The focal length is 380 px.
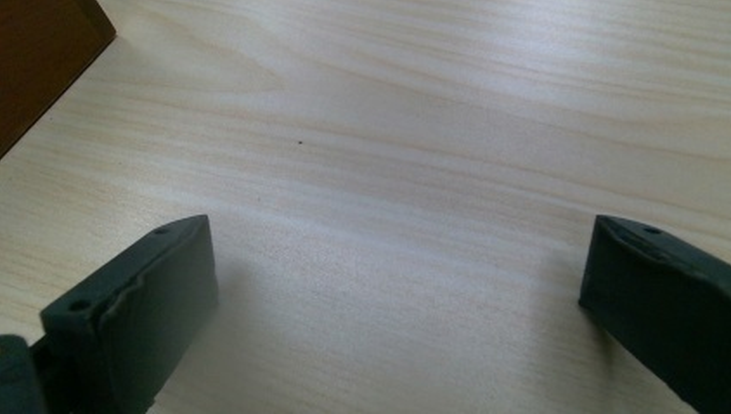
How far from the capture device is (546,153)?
116mm

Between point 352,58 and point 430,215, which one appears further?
point 352,58

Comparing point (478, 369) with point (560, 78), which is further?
point (560, 78)

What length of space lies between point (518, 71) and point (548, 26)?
0.092 ft

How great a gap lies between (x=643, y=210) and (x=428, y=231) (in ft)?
0.205

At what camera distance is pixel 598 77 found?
13.1 cm

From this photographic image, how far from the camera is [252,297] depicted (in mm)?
97

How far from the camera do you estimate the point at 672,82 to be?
0.130 metres

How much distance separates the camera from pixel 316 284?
99mm

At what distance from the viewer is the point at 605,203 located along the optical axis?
10.8cm

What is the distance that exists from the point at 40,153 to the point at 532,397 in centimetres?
15.6

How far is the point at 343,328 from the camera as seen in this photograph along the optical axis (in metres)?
0.094

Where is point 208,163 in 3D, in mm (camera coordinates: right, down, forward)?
(-48, -13, 115)

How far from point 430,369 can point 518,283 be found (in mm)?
32

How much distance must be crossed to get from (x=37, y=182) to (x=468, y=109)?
136mm

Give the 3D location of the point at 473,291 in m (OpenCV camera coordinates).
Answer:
(0.028, 0.022, 0.097)

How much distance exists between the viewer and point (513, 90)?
12.8 cm

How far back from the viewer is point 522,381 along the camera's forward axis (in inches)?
3.46

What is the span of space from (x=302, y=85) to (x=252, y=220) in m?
0.052

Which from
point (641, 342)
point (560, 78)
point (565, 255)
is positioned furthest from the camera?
point (560, 78)

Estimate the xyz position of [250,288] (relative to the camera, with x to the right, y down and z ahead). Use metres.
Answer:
(-0.030, 0.021, 0.098)

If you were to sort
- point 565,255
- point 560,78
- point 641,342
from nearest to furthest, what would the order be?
point 641,342
point 565,255
point 560,78
